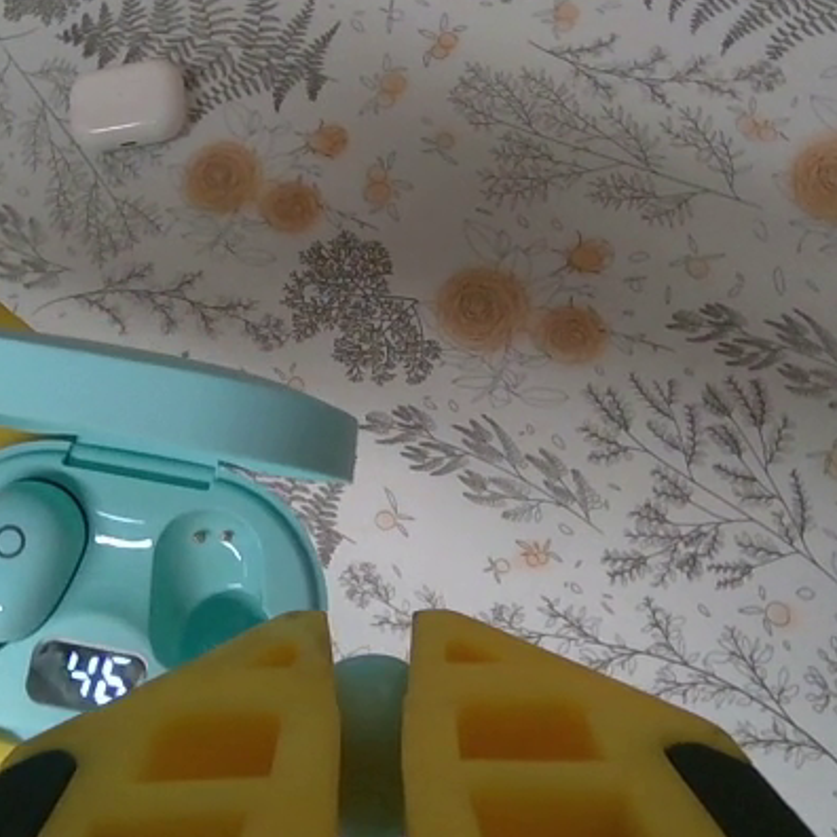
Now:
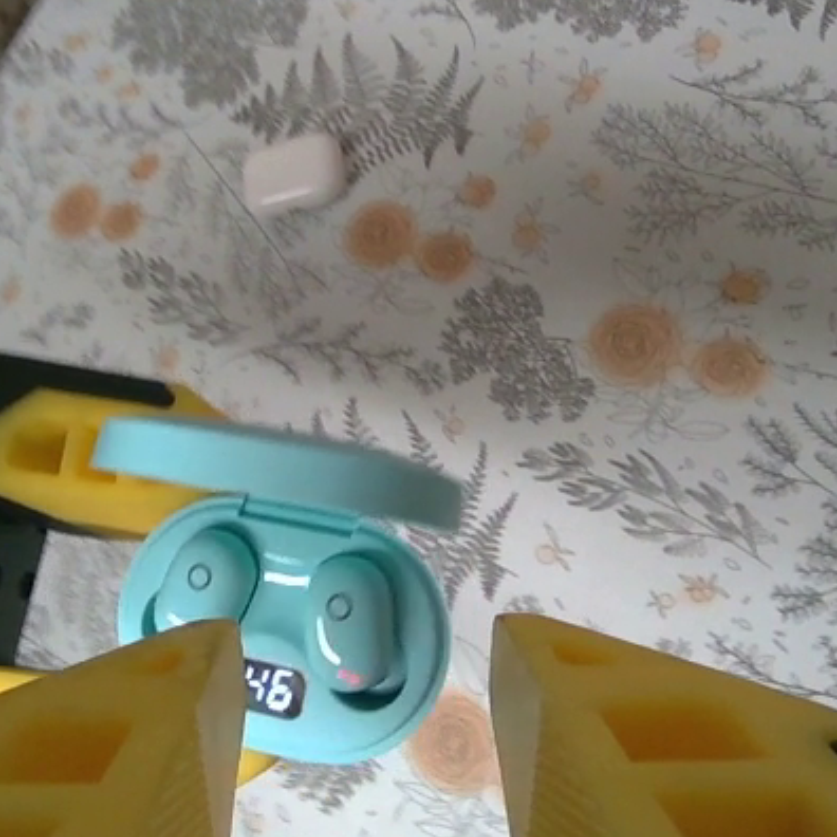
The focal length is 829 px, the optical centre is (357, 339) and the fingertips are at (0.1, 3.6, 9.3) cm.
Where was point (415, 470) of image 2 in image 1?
[303, 400]
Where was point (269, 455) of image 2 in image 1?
[112, 379]
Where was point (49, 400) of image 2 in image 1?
out of view
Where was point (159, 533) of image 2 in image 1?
out of view
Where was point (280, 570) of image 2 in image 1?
[116, 533]
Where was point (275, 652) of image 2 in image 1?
[107, 633]
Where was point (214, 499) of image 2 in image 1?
[30, 444]
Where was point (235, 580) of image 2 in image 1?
[57, 544]
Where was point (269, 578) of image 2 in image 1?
[101, 541]
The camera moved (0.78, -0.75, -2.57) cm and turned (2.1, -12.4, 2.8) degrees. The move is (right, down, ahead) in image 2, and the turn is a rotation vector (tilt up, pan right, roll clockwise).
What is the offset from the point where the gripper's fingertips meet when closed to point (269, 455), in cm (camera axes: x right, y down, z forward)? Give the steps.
Same point in image 1: (112, 379)
Lens distortion: small
Corrected for the turn = (112, 379) rotated by (-2.1, 12.4, -2.8) degrees = (301, 415)
Disparity in y = 415 − 455 = -40 px
Pixels from centre = 415 − 339 = 76 px
Depth = (focal length × move down − pixels from centre × move ahead) ÷ disparity = (829 × (-0.75) − 76 × (-2.57)) ÷ (-40) = (-621.75 − (-195.32)) ÷ (-40) = -426.43 ÷ (-40) = 10.7 cm
Right of the camera = (x − centre x) × depth ÷ focal length = (269 − 357) × 10.7 ÷ 829 = -1.1 cm
Down from the camera = (y − centre y) × depth ÷ focal length = (455 − 339) × 10.7 ÷ 829 = 1.5 cm
From the fingertips = (right, down, depth) − fingertips = (-1.1, 1.5, 10.7) − (0.1, 3.6, 9.3) = (-1.2, -2.1, 1.4) cm
Between the fingers? no
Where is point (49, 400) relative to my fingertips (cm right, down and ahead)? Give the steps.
Same point in image 1: out of view, so can't triangulate
Depth by eye ≈ 15.4 cm
Right of the camera = (x − centre x) × depth ÷ focal length = (49 − 357) × 15.4 ÷ 829 = -5.7 cm
Down from the camera = (y − centre y) × depth ÷ focal length = (400 − 339) × 15.4 ÷ 829 = 1.1 cm
From the fingertips = (right, down, depth) − fingertips = (-5.7, 1.1, 15.4) − (0.1, 3.6, 9.3) = (-5.8, -2.5, 6.1) cm
Between the fingers? no
